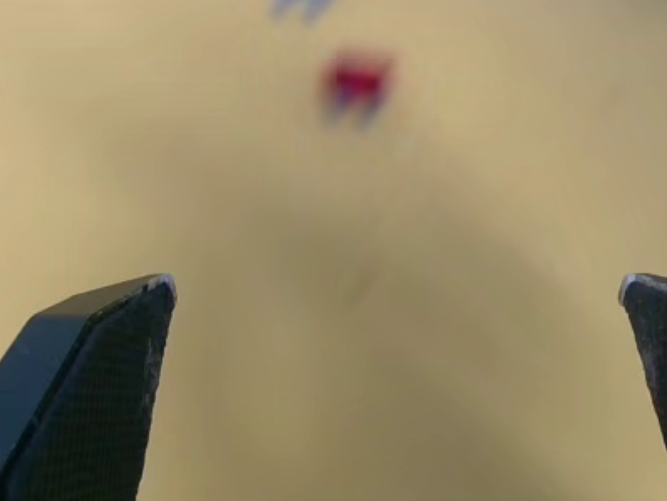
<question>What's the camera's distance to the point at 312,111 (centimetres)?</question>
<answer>19.4 cm from the camera.</answer>
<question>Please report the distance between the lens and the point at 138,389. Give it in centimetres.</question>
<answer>8.7 cm.</answer>
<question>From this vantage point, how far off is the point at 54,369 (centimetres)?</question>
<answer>Around 6.6 cm.</answer>
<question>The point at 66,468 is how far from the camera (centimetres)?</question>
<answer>That's 6.6 cm.</answer>
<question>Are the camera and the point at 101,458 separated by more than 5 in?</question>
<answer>No.</answer>
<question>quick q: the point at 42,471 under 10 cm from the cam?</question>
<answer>Yes.</answer>
